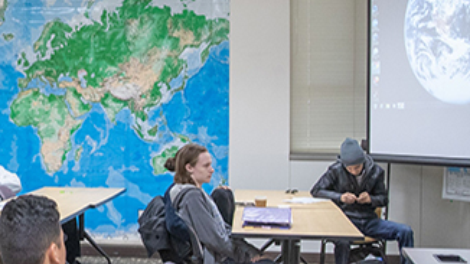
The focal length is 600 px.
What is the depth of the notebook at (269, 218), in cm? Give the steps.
Edge pixels: (242, 216), (291, 217)
Physical size ~ 29.9 cm
Apparent size = sqrt((291 - 242)**2 + (217 - 216)**2) = 49 px
Depth = focal length * physical size / apparent size = 600 * 29.9 / 49 = 366.1 cm
